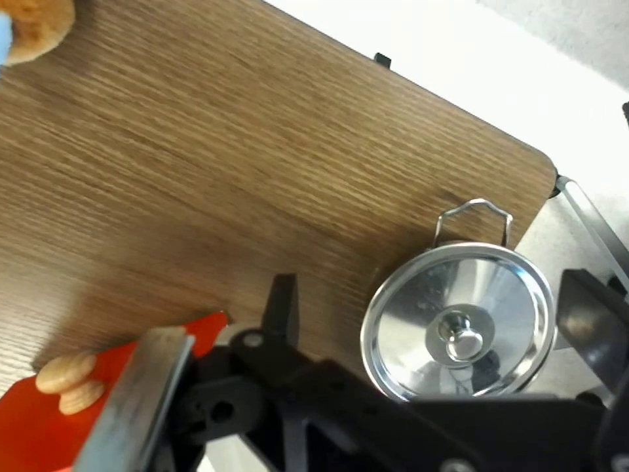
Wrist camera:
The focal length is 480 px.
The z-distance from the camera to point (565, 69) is 0.934 metres.
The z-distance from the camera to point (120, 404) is 0.095 metres.
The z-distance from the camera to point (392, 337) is 0.243 metres.
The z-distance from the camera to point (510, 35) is 0.909 metres.
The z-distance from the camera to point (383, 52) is 0.917 metres.
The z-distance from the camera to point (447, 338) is 0.241 metres.
